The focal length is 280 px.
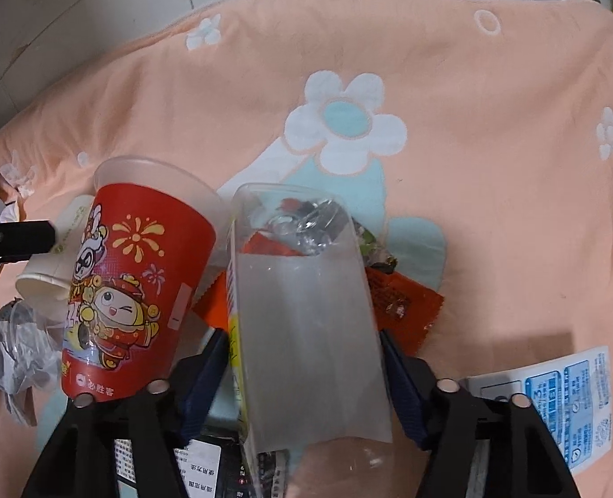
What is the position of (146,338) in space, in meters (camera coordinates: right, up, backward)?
(-0.068, -0.037, -0.098)

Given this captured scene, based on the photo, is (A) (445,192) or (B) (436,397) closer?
(B) (436,397)

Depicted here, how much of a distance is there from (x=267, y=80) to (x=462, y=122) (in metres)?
0.160

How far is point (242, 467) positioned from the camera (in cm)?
8.8

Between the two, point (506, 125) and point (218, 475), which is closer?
point (218, 475)

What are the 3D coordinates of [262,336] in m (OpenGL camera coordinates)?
(-0.016, -0.031, -0.093)

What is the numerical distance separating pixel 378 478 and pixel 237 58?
28.5cm

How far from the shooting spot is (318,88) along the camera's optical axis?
0.643 ft

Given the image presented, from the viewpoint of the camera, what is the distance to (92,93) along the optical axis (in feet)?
0.597

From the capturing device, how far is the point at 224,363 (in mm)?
99

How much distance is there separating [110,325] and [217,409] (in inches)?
2.72

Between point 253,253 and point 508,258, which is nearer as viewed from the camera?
point 253,253

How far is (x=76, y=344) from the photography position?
81 millimetres

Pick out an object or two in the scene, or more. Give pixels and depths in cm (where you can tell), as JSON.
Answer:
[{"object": "red cartoon cup", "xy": [140, 290], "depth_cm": 9.9}, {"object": "peach floral blanket", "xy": [501, 174], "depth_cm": 17.3}, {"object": "clear plastic bottle", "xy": [300, 312]}]

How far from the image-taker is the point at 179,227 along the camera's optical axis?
11.4 cm

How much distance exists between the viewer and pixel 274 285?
0.346 ft

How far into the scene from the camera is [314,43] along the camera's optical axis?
0.167m

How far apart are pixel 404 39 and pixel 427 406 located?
0.761ft
